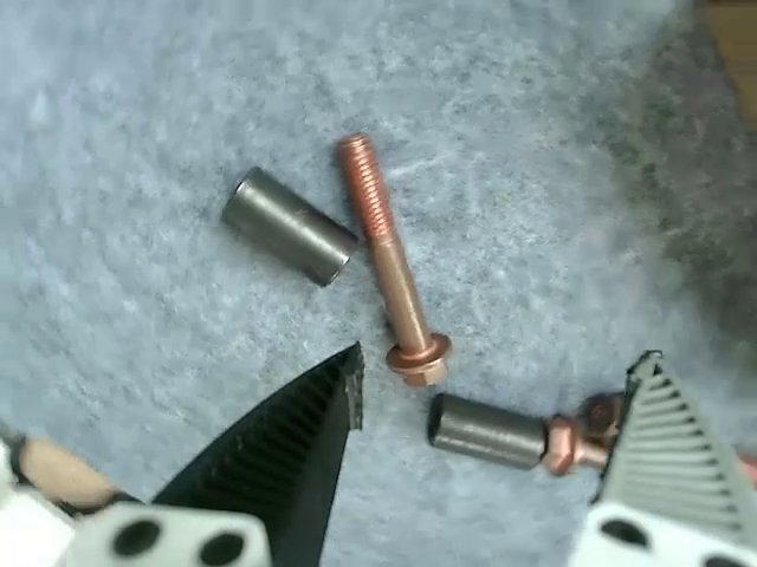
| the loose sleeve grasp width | 0.7 in |
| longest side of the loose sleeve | 1.3 in |
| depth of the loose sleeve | 5.5 in |
